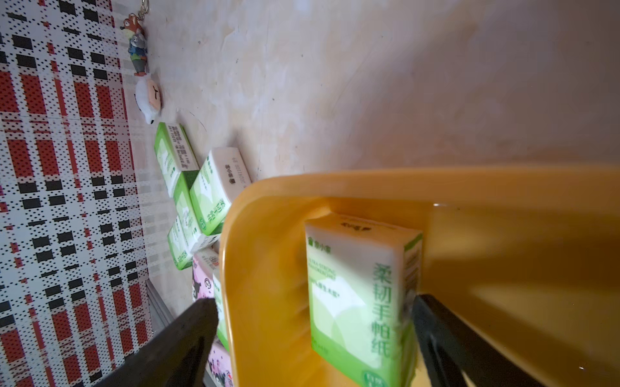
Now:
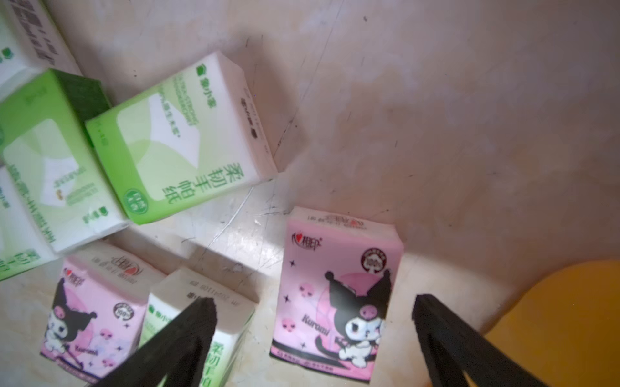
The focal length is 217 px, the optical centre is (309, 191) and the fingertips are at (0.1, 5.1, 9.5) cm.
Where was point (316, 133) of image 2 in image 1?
[268, 171]
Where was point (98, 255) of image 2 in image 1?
[204, 254]
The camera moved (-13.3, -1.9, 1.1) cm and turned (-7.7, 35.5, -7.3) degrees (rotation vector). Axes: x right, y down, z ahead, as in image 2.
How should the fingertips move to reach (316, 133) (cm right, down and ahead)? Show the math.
In image 1: (268, 171)
Lens distortion: small
With the camera's turn undone = (268, 171) rotated by (7.7, -35.5, 7.3) degrees = (86, 106)
Shift in x = 86 - 316 = -230 px
Pixels from centre = 86 - 309 = -223 px
Depth = (focal length * move right - pixels from centre * move ahead) / shift = (217 * (-13.3) - (-223) * 1.1) / (-230) = (-2886.1 - (-245.3)) / (-230) = -2640.8 / (-230) = 11.5 cm
Right of the camera ~ 0.4 cm
Down from the camera ~ -2.9 cm
From the fingertips = (right, down, depth) - fingertips = (0.4, -2.9, 11.5) - (0.1, 5.1, 9.5) = (0.3, -8.0, 2.0) cm
Between the fingers? no
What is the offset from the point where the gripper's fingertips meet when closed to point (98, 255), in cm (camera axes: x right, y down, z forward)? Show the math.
In image 1: (204, 254)
Lens distortion: small
With the camera's turn undone = (204, 254) rotated by (7.7, -35.5, 7.3) degrees = (-89, 224)
Shift in x = -89 - 98 = -187 px
Pixels from centre = -89 - 309 = -398 px
Depth = (focal length * move right - pixels from centre * move ahead) / shift = (217 * (-13.3) - (-398) * 1.1) / (-187) = (-2886.1 - (-437.8)) / (-187) = -2448.3 / (-187) = 13.1 cm
Right of the camera ~ -12.8 cm
Down from the camera ~ 3.7 cm
From the fingertips = (right, down, depth) - fingertips = (-12.8, 3.7, 13.1) - (0.1, 5.1, 9.5) = (-12.9, -1.4, 3.6) cm
Between the fingers? no
